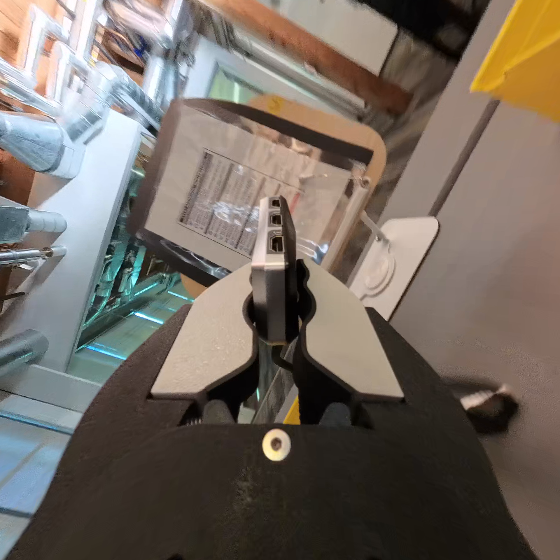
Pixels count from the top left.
What depth does the camera see the grey table at pixel column 484, row 272 at? Measure in centimeters.
Answer: 26.2 centimeters.
What's the z-distance of the HDMI switch at pixel column 272, row 242 from the camera? Measure in centimeters.
Answer: 9.9 centimeters.
Could you work out the distance between the grey table at pixel column 484, row 272 and the HDMI switch at pixel column 272, row 242? Measure in centimeters.
Answer: 28.3 centimeters.
Which sits in front relative to the camera, the spot at pixel column 368, row 20 or the spot at pixel column 54, row 385?
Answer: The spot at pixel column 54, row 385.
distance from camera to the spot at pixel column 375, row 557? Measure in centimeters.
Answer: 3.7 centimeters.
Does the spot at pixel column 339, row 493 sit beyond the 3 centimeters mark from the camera?
Answer: Yes.
What's the depth of the spot at pixel column 390, row 268 in this frame? Measure in centimeters.
Answer: 41.1 centimeters.
